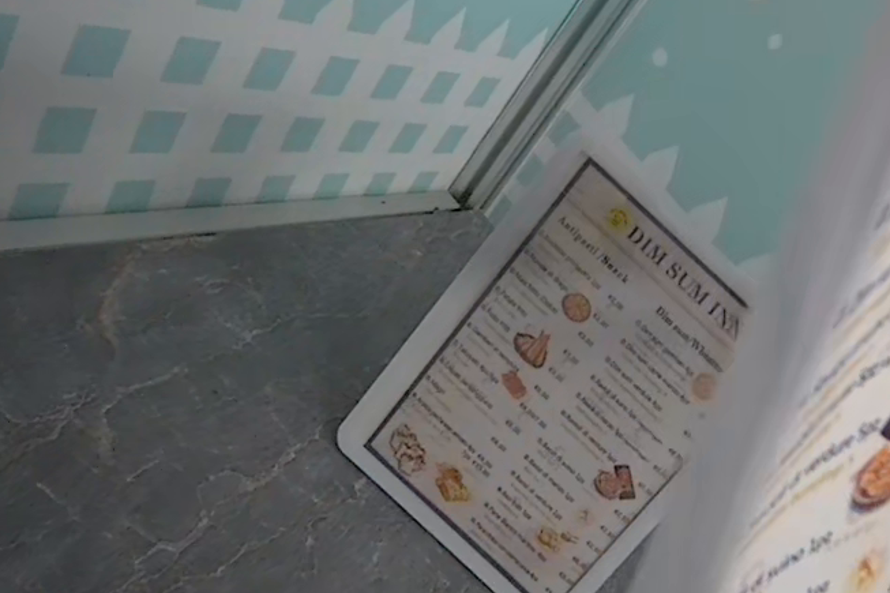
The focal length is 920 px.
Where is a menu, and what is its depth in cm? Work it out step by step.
Location: (530, 421)
Endpoints: (439, 534), (693, 246)
Size in pixels = √((693 - 439)² + (534 - 246)²) = 384 px
Actual size ≈ 20.7 cm
Depth = focal length × actual size / size in pixels = 920 × 20.7 / 384 = 49.6 cm
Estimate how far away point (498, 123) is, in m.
0.841
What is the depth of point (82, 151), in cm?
51.8
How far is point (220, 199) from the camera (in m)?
0.636
